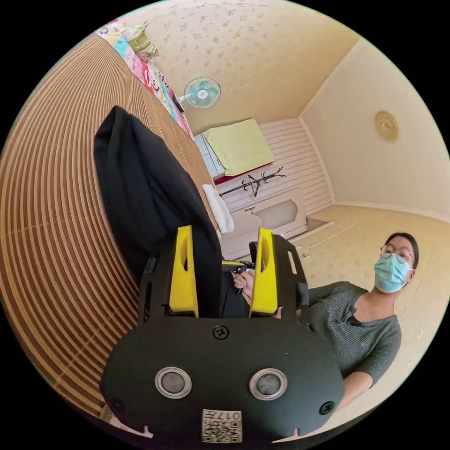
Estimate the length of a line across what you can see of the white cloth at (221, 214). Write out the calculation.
Actual size ~ 38.9 cm
Endpoints: (209, 184), (229, 232)
Apparent size = sqrt((229 - 209)**2 + (232 - 184)**2) = 52 px
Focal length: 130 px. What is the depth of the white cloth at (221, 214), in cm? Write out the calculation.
Depth = focal length * actual size / apparent size = 130 * 38.9 / 52 = 97.2 cm
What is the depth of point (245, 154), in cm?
242.7
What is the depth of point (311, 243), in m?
1.787
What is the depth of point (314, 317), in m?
0.362
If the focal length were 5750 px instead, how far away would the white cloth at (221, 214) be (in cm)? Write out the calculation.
Depth = focal length * actual size / apparent size = 5750 * 38.9 / 52 = 4301.4 cm
